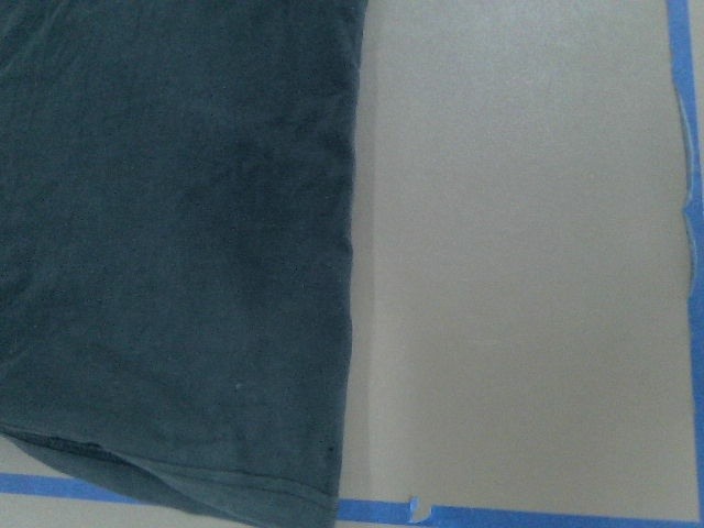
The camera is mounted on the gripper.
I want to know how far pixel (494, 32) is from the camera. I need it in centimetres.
26.1 centimetres or so.

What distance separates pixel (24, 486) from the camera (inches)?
Roughly 10.4 inches from the viewpoint.

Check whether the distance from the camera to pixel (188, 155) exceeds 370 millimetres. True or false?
False.

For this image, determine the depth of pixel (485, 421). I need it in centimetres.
Maybe 23.4 centimetres.

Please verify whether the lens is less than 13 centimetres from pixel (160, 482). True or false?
False.

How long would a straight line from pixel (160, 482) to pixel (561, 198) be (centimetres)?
Around 24.0 centimetres.

